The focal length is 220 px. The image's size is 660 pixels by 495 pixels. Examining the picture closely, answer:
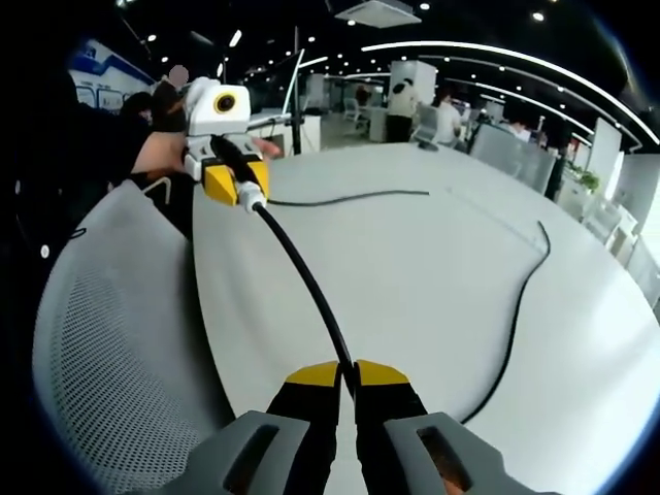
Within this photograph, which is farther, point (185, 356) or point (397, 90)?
point (397, 90)

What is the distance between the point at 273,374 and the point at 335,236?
0.221 m

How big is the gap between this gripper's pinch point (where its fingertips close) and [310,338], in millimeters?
91

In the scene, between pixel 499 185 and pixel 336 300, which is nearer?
pixel 336 300

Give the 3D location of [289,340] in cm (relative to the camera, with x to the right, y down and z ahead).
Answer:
(-4.9, 8.5, 20.6)

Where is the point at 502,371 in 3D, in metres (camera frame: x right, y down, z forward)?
(0.178, 0.125, 0.163)

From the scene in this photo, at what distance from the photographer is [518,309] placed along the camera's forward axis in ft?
0.732

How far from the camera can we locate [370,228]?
0.356 meters

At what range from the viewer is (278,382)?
0.172 metres

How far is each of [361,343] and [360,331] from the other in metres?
0.014

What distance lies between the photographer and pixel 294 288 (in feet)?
0.849

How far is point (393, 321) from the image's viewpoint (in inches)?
8.82

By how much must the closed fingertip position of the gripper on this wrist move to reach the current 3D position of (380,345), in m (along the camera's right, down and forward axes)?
(0.037, 0.027, 0.077)

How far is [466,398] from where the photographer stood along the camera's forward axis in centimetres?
15.0

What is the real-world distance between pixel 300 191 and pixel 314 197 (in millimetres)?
47

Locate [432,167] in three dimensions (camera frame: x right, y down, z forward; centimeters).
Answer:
(31.6, -29.9, 64.7)

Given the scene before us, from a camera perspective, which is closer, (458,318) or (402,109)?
(458,318)

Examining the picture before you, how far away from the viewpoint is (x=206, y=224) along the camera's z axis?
0.368 metres

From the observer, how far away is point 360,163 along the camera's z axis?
62.2cm

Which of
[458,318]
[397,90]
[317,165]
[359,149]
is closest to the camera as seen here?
[458,318]

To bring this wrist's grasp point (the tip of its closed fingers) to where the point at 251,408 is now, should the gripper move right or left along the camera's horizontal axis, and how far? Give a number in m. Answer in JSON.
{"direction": "left", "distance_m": 0.081}

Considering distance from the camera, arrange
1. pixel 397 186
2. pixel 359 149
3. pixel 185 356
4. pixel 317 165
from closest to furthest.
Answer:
1. pixel 185 356
2. pixel 397 186
3. pixel 317 165
4. pixel 359 149

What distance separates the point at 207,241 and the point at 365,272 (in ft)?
0.870

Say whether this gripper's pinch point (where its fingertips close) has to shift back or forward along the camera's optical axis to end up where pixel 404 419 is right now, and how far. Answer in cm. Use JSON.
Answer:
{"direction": "back", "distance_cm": 7.2}

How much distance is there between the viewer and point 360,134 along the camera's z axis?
4.052 metres

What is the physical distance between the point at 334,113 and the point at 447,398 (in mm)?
5303

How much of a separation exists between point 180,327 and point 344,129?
15.892 feet
